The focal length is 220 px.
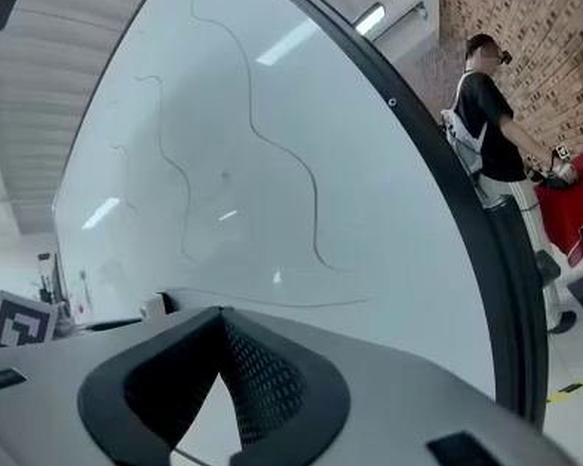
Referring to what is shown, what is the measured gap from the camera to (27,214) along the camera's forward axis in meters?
1.935

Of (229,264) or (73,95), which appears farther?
(73,95)

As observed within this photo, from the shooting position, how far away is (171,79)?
231 millimetres

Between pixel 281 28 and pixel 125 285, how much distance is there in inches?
18.57

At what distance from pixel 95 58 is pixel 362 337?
215.9 cm

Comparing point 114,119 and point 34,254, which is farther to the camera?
point 34,254

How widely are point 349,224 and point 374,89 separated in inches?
4.01

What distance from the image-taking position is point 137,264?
316 millimetres

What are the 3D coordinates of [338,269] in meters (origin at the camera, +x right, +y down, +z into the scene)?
(0.037, 0.028, 0.182)

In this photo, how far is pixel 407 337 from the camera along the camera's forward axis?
0.545ft

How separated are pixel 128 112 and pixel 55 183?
3.186 metres

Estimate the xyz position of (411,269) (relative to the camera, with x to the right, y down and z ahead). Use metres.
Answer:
(0.085, 0.027, 0.160)

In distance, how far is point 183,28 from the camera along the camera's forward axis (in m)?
0.210

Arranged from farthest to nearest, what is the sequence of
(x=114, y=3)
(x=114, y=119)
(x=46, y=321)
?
(x=114, y=3) → (x=114, y=119) → (x=46, y=321)

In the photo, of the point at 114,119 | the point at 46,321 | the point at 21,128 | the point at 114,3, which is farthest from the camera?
the point at 21,128

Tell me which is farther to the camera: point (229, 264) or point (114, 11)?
point (114, 11)

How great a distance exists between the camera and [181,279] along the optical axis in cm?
26.6

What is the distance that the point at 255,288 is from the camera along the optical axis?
0.712ft

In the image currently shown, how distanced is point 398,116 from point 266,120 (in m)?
0.109

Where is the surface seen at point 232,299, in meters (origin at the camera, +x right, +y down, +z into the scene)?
(-0.060, 0.071, 0.232)

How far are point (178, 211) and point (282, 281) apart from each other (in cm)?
15.5

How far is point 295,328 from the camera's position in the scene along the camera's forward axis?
9.9cm

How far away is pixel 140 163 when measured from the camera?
283mm
